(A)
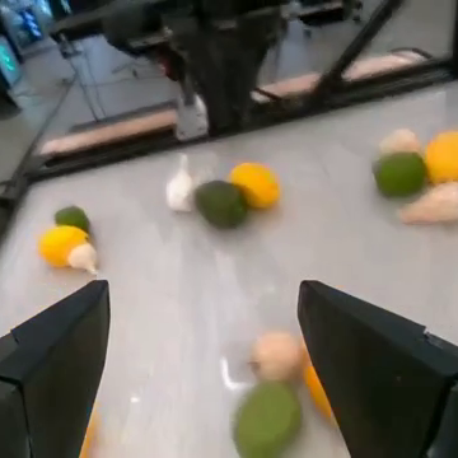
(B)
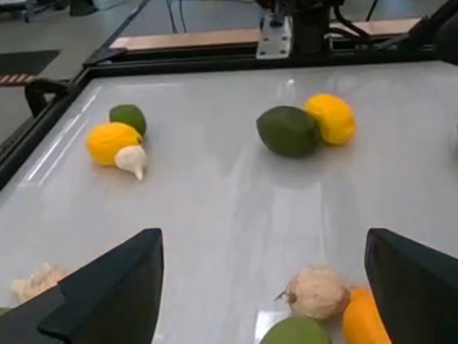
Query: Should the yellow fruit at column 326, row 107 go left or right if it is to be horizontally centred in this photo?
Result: left
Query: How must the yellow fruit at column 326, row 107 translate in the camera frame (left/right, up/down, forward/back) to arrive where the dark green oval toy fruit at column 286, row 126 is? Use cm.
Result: left 4.6 centimetres, down 2.3 centimetres, back 1.6 centimetres
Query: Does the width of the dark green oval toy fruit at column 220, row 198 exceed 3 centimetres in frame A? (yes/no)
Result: yes
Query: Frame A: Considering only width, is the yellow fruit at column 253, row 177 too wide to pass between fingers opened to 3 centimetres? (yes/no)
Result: yes
